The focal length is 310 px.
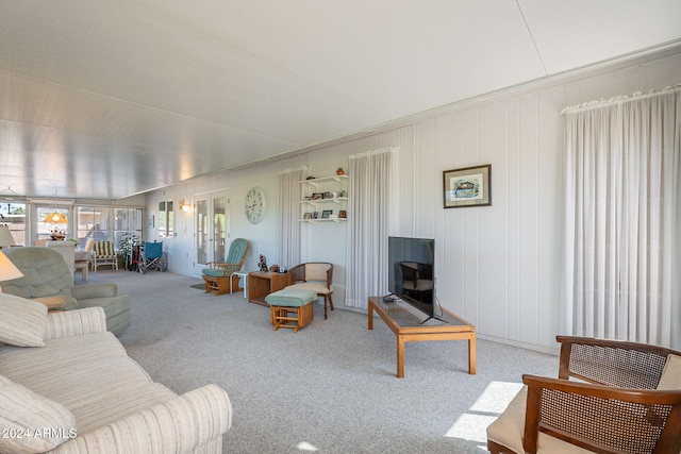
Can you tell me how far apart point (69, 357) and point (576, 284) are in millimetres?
3838

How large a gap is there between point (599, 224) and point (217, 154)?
197 inches

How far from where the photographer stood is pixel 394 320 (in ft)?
9.31

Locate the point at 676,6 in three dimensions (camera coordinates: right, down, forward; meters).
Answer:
(1.85, -1.21, 1.70)

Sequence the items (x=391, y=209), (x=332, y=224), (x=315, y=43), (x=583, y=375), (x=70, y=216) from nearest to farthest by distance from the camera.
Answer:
(x=583, y=375)
(x=315, y=43)
(x=391, y=209)
(x=332, y=224)
(x=70, y=216)

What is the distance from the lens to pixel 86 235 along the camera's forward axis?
10438 mm

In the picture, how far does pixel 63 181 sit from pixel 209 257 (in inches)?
139

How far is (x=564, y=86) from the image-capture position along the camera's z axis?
2.89 meters

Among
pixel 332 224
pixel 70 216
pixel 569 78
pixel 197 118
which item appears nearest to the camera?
pixel 569 78

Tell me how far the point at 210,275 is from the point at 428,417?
5.00 m

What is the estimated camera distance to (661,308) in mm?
2416

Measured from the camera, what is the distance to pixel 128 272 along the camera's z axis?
9.23 metres

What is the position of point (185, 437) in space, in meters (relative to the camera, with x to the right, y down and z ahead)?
(-0.53, 0.73, 1.07)

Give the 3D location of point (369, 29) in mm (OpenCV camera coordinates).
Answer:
(174, -1179, 1844)

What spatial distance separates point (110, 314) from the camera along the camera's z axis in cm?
328

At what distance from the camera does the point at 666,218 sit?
2398mm

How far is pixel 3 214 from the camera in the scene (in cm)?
928

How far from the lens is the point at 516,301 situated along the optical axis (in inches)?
124

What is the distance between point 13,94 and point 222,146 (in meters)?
2.19

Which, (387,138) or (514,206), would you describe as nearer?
(514,206)

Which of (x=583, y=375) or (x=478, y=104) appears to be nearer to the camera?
(x=583, y=375)

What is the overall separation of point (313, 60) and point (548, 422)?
7.81 ft

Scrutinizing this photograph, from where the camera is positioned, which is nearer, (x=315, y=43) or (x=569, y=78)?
(x=315, y=43)
